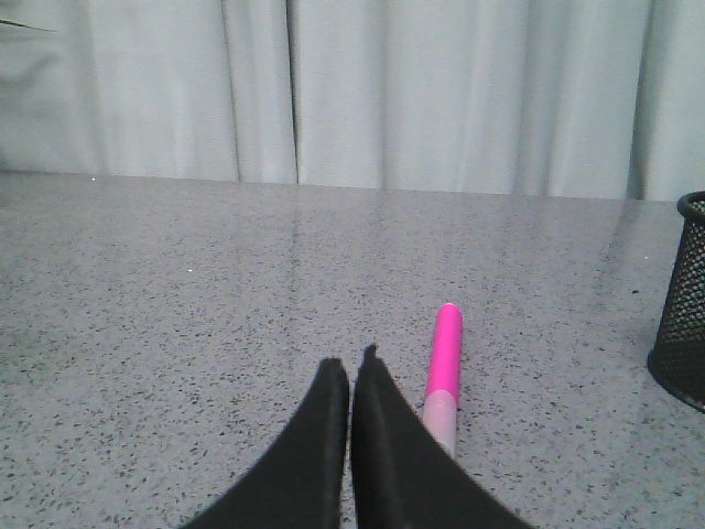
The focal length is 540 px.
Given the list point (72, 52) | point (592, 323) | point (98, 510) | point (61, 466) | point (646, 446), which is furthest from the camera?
point (72, 52)

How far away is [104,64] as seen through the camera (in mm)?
653

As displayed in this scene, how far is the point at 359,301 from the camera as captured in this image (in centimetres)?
37.9

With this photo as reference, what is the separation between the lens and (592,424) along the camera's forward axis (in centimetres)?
26.4

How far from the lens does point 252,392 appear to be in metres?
0.28

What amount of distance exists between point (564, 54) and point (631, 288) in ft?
1.05

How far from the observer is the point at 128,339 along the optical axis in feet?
1.06

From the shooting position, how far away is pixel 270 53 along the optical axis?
24.22 inches

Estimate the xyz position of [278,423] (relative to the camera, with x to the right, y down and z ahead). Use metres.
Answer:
(-0.036, 0.085, 0.257)

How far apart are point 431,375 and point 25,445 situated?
0.619 ft

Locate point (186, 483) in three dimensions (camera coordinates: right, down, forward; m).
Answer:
(-0.067, 0.097, 0.222)

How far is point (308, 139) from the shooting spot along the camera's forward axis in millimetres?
651

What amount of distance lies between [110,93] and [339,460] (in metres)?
0.69

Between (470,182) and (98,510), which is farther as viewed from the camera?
(470,182)

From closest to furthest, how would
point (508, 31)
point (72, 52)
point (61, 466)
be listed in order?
1. point (61, 466)
2. point (508, 31)
3. point (72, 52)

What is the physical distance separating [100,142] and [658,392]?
649 millimetres

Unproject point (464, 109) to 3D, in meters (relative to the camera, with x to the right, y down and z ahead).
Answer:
(0.130, -0.156, 0.640)

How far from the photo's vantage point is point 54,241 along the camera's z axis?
46.6 cm

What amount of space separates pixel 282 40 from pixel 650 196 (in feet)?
1.56

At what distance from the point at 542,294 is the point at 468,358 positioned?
11.3cm

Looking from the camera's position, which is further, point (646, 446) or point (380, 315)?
point (380, 315)

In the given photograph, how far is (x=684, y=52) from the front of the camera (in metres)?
0.60

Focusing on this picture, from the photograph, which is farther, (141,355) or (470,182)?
(470,182)
